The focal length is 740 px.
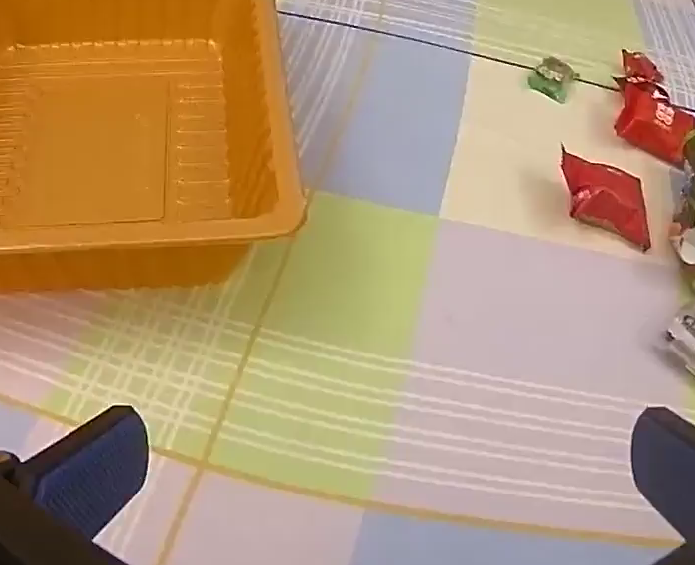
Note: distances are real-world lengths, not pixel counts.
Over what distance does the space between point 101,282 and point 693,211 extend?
12.98 inches

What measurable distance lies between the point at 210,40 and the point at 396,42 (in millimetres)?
134

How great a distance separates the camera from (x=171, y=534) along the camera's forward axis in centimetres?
28.3

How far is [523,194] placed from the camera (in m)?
0.433

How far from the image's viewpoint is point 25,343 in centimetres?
32.8

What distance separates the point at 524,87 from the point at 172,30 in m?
0.252

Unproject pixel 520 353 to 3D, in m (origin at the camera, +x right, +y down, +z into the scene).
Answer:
(0.085, 0.035, 0.359)

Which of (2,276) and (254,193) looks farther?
(254,193)

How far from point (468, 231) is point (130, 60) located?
0.253m

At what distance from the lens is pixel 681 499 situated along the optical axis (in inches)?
4.37

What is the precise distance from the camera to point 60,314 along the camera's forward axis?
34.1cm

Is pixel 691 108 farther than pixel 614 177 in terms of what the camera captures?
Yes

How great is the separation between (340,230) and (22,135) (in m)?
0.204

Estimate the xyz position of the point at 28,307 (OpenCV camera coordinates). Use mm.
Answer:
(-157, 14, 340)

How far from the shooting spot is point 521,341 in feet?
1.193

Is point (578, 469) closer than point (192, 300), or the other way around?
point (578, 469)

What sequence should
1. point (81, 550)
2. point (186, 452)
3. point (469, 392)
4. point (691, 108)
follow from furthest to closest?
point (691, 108), point (469, 392), point (186, 452), point (81, 550)

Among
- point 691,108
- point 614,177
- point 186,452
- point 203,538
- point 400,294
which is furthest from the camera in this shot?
point 691,108

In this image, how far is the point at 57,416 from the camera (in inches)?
12.12

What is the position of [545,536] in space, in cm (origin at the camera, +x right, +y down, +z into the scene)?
(8.4, 11.0, 29.8)

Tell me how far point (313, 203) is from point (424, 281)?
0.254ft

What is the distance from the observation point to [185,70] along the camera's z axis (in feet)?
1.537

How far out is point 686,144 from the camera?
1.465 feet
